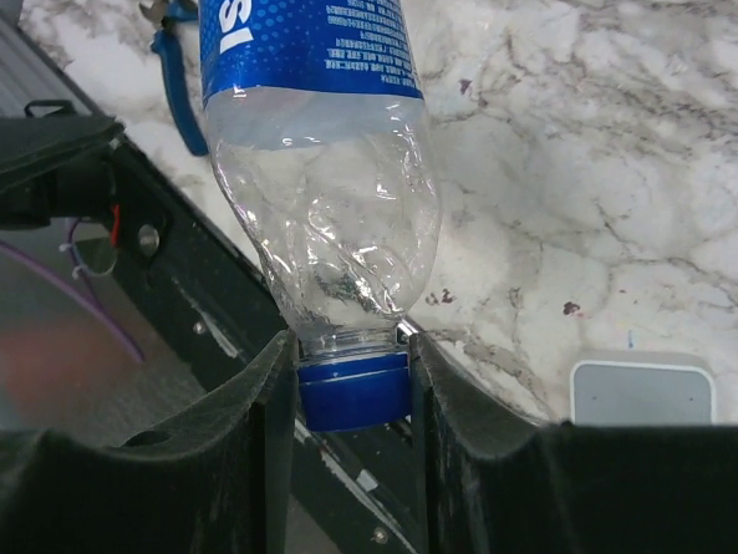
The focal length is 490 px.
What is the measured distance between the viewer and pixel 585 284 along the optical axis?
0.282 meters

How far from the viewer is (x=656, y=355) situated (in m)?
0.263

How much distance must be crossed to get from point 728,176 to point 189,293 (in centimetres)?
41.9

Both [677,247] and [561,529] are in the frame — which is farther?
[677,247]

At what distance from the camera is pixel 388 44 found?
0.453 ft

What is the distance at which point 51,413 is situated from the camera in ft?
2.069

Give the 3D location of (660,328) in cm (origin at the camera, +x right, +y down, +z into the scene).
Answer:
(16.1, 2.8, 26.5)

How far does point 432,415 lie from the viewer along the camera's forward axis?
95mm

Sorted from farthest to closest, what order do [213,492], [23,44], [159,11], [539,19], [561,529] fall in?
[23,44] > [159,11] > [539,19] > [213,492] > [561,529]

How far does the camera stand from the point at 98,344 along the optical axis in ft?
1.810

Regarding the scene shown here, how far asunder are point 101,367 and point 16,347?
197 millimetres

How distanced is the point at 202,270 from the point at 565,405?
324mm

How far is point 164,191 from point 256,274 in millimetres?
132

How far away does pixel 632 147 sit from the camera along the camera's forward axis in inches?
10.27

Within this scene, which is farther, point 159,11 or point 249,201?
point 159,11

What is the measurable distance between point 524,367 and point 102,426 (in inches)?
19.70

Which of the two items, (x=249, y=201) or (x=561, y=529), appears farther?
(x=249, y=201)

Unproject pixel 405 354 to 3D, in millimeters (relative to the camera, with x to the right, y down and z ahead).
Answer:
(10, 21, 130)

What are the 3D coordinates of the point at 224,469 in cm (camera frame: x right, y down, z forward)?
(-2.1, 2.7, 6.9)

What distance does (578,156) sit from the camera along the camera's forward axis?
27.6 cm

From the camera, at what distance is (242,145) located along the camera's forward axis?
13.0cm

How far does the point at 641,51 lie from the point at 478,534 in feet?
0.911

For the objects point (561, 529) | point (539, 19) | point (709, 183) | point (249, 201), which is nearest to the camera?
point (561, 529)
